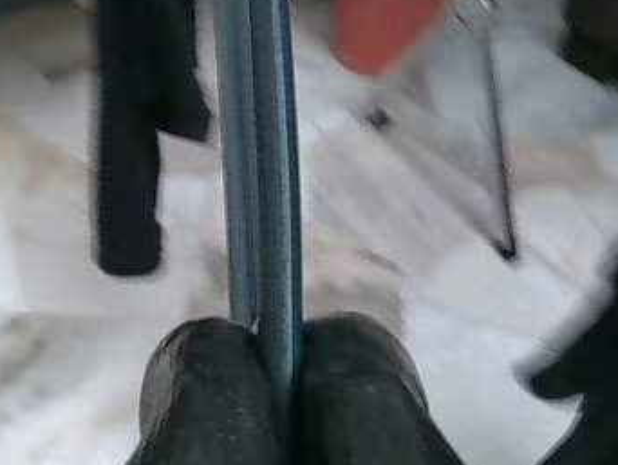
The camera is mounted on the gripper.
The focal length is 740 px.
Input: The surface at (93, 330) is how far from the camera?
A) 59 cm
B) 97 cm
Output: B)
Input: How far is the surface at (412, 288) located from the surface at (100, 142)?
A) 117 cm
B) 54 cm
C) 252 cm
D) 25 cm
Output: B)
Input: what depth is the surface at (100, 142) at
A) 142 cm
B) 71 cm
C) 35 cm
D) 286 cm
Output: B)
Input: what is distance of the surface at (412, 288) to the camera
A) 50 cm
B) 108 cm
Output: B)
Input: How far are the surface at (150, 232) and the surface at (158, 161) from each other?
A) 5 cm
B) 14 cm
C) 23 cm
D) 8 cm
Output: D)
